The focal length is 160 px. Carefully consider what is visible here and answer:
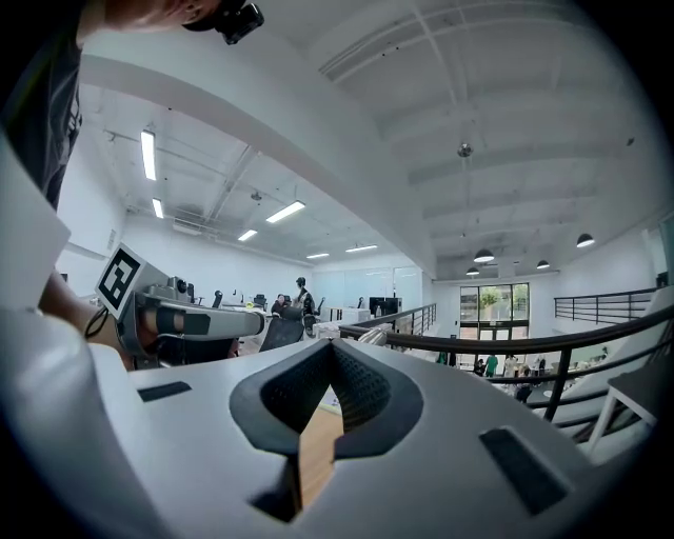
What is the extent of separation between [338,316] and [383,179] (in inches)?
199.48

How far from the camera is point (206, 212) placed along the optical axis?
4.090 meters

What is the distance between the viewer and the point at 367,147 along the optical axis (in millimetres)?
1710

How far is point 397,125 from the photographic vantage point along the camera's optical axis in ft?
5.905

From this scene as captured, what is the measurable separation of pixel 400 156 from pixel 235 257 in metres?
6.213

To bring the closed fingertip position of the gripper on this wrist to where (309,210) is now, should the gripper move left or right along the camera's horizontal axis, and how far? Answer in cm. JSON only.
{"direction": "left", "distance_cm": 78.7}

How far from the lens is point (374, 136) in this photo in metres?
1.913

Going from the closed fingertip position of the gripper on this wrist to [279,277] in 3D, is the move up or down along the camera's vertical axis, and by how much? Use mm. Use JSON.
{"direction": "down", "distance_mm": 453}

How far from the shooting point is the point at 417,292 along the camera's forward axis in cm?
487.0

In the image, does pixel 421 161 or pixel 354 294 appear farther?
pixel 354 294

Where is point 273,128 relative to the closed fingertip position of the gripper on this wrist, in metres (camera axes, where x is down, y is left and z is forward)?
(-0.874, 0.367, 0.635)

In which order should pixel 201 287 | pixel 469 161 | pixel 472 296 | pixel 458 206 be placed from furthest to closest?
pixel 472 296
pixel 201 287
pixel 458 206
pixel 469 161

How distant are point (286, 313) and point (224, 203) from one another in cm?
406.9

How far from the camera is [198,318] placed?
111mm

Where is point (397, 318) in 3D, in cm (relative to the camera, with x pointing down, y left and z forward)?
(80.9, -94.9, 229.8)

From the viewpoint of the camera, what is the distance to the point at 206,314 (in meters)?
0.117

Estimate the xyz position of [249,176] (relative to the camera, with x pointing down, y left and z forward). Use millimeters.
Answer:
(-1981, 1914, 2988)

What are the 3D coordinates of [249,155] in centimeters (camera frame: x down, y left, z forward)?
(-190.9, 149.3, 221.5)

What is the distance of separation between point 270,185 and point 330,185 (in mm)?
2852

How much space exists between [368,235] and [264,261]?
14.420ft

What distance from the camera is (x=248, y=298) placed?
5.783 meters

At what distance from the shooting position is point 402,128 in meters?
1.812

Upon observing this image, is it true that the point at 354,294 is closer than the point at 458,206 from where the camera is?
No

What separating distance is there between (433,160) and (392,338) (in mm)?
3204

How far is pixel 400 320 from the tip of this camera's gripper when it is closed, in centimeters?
291.5

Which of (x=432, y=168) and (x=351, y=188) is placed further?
(x=432, y=168)

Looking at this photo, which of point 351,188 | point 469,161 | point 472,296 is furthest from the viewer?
point 472,296
